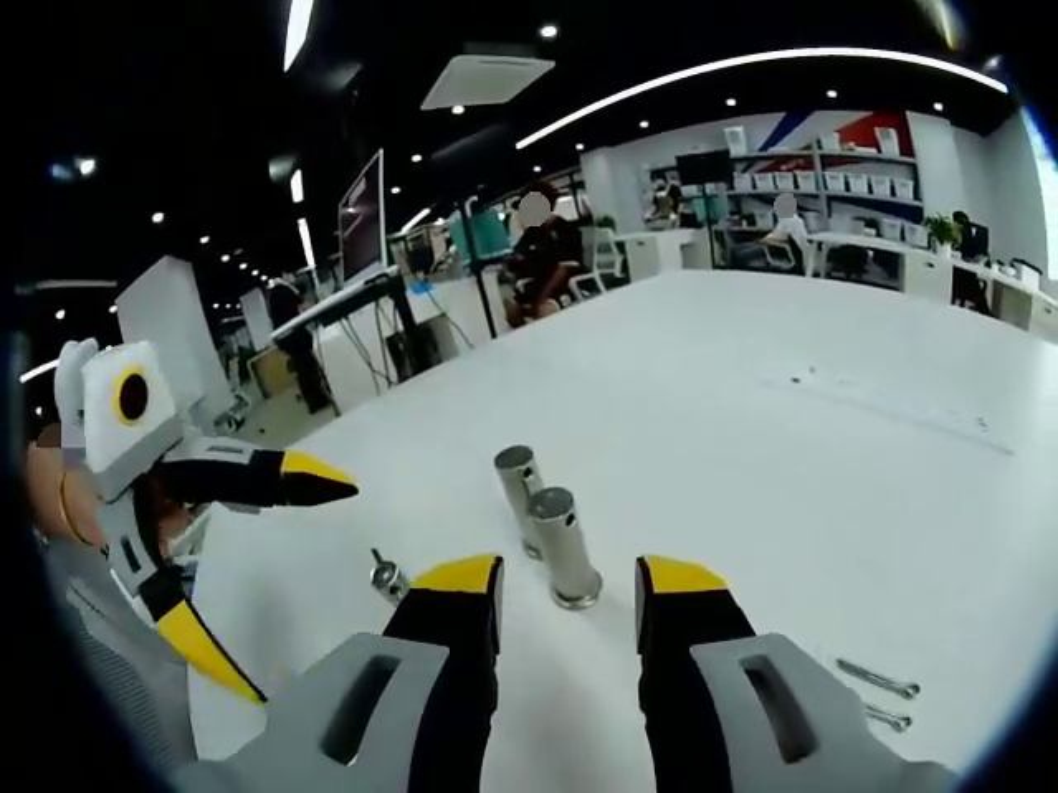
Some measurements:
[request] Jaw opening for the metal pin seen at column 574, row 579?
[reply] 1.7 centimetres
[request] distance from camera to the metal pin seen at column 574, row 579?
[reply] 14.0 centimetres
